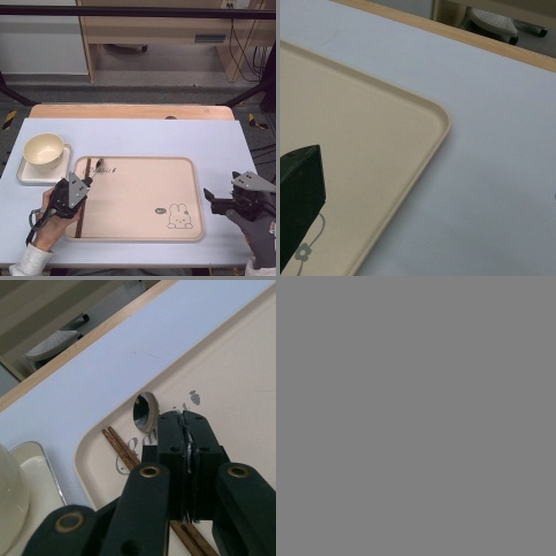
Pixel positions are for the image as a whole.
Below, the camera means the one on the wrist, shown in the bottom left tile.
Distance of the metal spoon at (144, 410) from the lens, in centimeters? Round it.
22
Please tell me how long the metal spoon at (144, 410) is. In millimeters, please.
37
